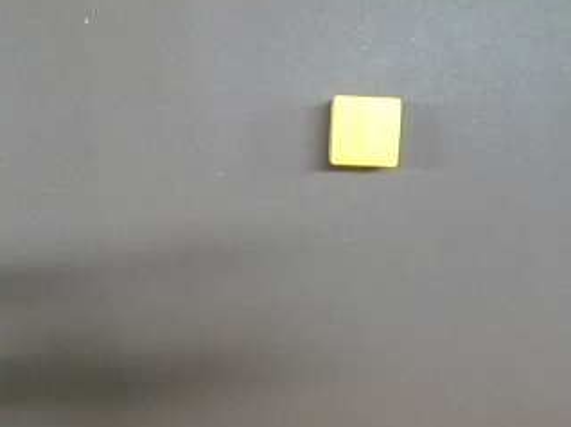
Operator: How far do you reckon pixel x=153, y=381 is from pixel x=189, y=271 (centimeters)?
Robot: Approx. 10.4 centimeters
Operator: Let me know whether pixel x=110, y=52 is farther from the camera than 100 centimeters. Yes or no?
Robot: No
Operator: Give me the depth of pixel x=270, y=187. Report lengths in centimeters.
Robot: Approx. 57.5 centimeters
